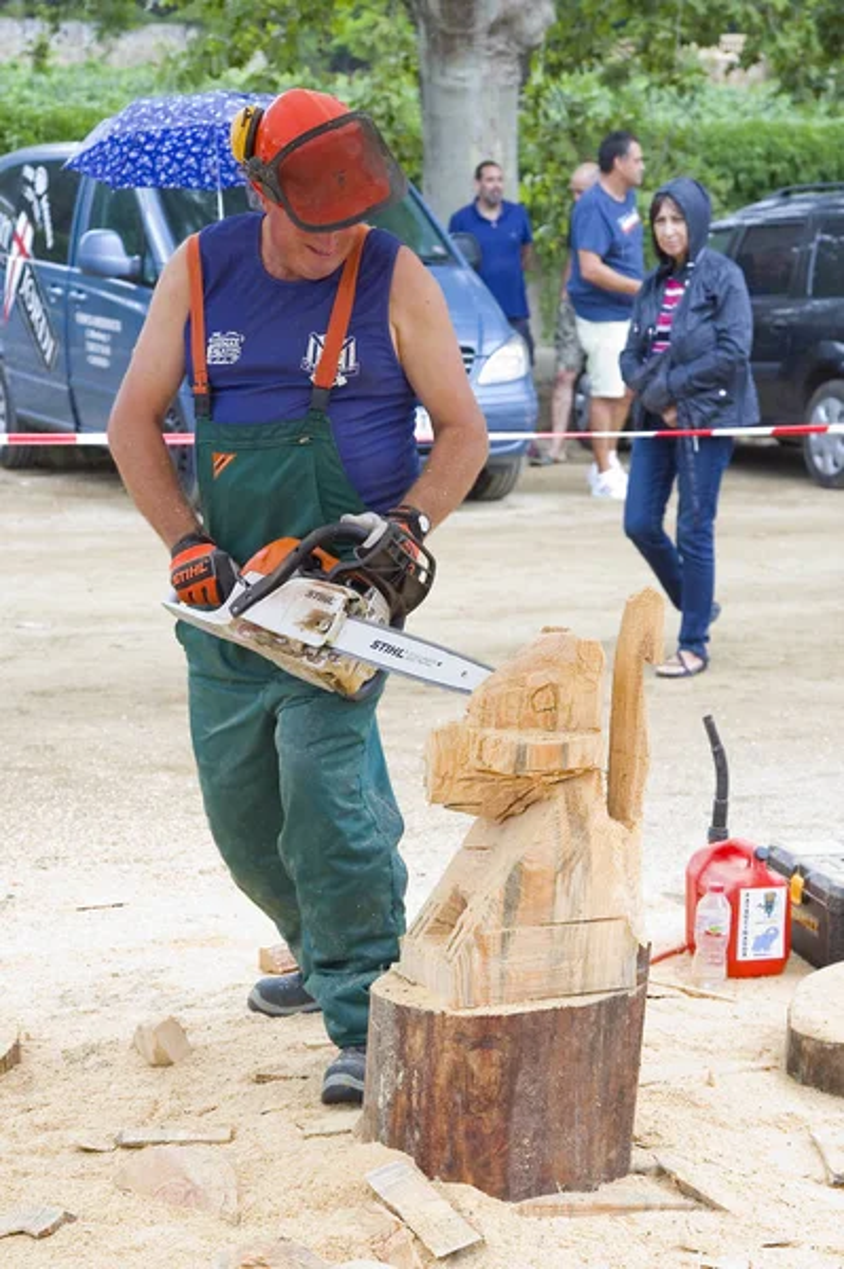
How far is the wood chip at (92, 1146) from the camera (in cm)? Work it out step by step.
Edge pixels: (74, 1146), (115, 1146)
True span ≈ 7.9 cm
Span in the image = 115 - 74 = 41 px
Focal length ≈ 4060 px
Depth = focal length · true span / span in the image = 4060 · 7.9 / 41 = 782.3 cm
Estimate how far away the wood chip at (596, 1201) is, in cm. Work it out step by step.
Edge pixels: (516, 1211), (698, 1201)
True span ≈ 32.5 cm
Span in the image = √((698 - 516)² + (1211 - 1201)²) = 182 px
Depth = focal length · true span / span in the image = 4060 · 32.5 / 182 = 725.0 cm
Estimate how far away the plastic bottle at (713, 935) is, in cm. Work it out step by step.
Edge pixels: (715, 882), (707, 987)
True span ≈ 25.9 cm
Span in the image = √((715 - 707)² + (987 - 882)²) = 105 px
Depth = focal length · true span / span in the image = 4060 · 25.9 / 105 = 1001.5 cm
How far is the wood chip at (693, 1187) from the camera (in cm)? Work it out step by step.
Edge pixels: (656, 1160), (740, 1208)
True span ≈ 17.7 cm
Span in the image = √((740 - 656)² + (1208 - 1160)²) = 97 px
Depth = focal length · true span / span in the image = 4060 · 17.7 / 97 = 740.8 cm
